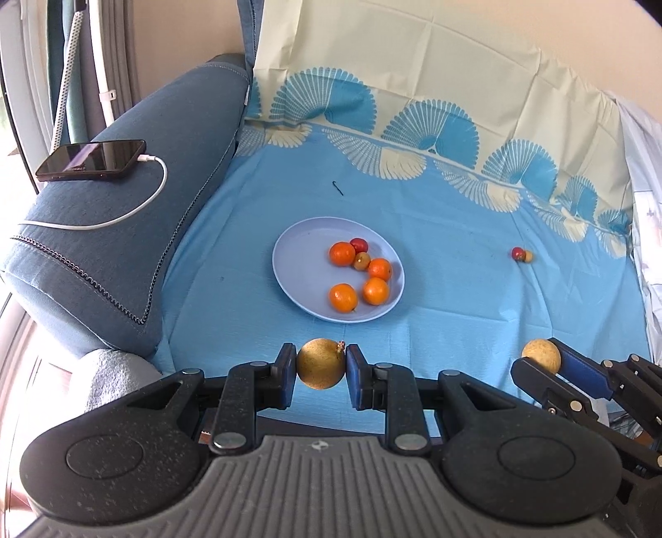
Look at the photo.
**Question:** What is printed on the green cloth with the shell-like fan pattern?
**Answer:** The cloth with the fan pattern is blue and cream, not green, and the fans are printed in blue and cream.

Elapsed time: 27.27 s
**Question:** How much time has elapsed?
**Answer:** The elapsed time is 27.27 s.

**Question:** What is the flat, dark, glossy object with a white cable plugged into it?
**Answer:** A phone

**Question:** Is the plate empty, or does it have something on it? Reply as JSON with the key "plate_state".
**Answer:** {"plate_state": "has something on it"}

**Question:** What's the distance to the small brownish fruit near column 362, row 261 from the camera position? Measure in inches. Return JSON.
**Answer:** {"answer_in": 17.8}

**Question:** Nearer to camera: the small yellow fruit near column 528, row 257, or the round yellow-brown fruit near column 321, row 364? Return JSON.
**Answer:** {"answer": "round yellow-brown fruit"}

